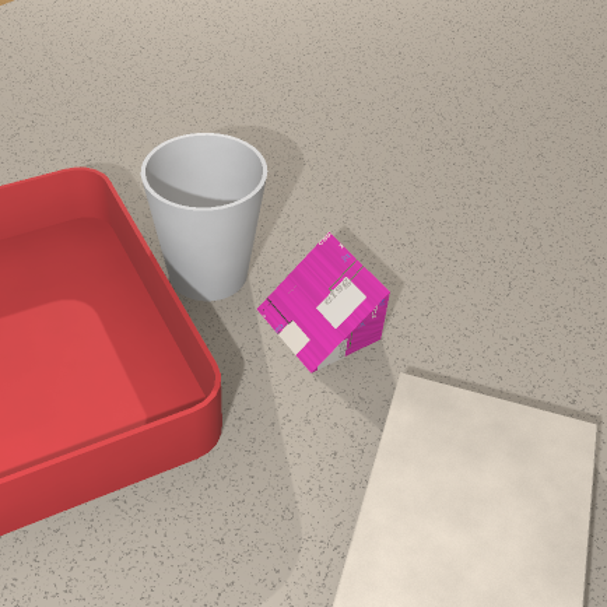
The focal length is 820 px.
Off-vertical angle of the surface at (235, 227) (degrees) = 8
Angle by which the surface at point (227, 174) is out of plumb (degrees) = 8
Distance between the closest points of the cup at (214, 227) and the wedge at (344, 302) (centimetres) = 2.2
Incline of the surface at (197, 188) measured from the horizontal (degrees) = 82
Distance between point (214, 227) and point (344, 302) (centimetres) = 10.4
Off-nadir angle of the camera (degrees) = 44
